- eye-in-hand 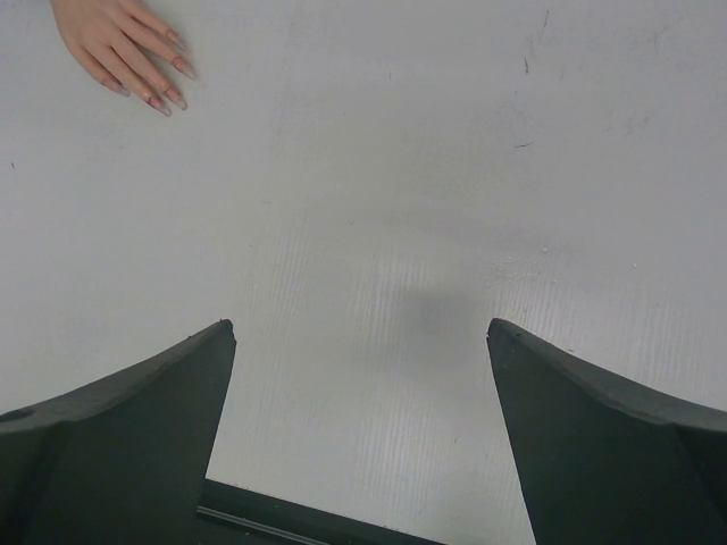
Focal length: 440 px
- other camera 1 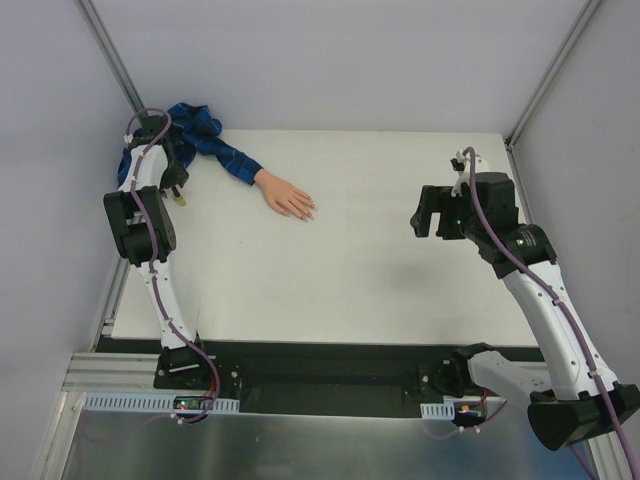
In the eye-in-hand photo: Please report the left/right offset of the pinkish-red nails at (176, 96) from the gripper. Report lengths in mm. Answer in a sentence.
Seen from the wrist camera, the pinkish-red nails at (176, 96) is offset from the fingertips by 182mm left.

